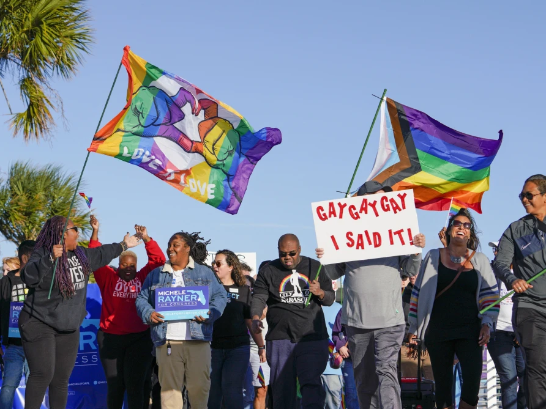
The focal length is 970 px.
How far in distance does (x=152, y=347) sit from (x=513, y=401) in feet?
12.4

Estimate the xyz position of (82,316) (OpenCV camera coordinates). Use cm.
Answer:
(-167, 99, 848)

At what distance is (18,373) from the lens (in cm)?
955

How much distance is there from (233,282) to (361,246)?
311cm

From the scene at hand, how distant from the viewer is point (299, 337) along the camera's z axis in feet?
31.5

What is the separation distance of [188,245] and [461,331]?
289cm

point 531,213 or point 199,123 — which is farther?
point 199,123

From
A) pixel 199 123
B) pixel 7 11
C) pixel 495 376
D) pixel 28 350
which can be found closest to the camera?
pixel 28 350

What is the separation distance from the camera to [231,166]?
1075cm

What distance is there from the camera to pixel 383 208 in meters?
8.34

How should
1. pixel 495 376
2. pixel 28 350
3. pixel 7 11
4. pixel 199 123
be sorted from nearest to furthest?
pixel 28 350, pixel 199 123, pixel 495 376, pixel 7 11

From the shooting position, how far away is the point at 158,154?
1041 centimetres

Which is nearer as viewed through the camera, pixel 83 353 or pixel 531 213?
pixel 531 213

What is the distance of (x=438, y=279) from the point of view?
27.4 ft

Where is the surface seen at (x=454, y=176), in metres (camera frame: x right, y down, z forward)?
(1.87, -0.29, 10.02)

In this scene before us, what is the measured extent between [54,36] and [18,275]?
346 inches

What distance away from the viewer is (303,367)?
31.4ft

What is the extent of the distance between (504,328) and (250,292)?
2817 mm

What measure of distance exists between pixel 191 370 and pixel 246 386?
3.37 m

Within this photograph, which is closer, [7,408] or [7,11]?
[7,408]

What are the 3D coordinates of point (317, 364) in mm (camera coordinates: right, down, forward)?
(440, 1586, 9631)

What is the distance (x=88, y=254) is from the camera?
8667mm

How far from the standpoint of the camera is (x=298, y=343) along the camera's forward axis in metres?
9.61
